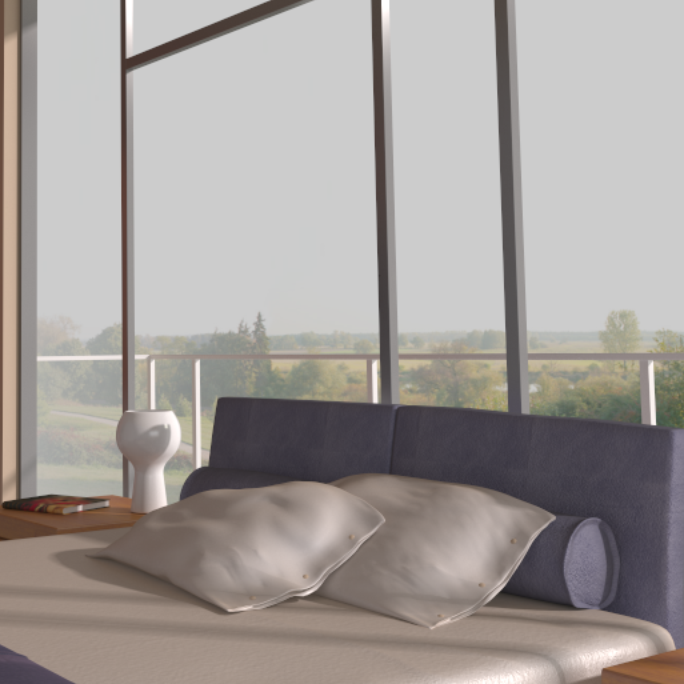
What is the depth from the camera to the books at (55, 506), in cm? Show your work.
Edge pixels: (3, 502), (108, 507)
Real size across the view ≈ 36.8 cm
Size in pixels = √((108 − 3)² + (507 − 502)²) = 105 px
Focal length ≈ 1180 px
Distance = focal length × real size / size in pixels = 1180 × 36.8 / 105 = 413.6 cm
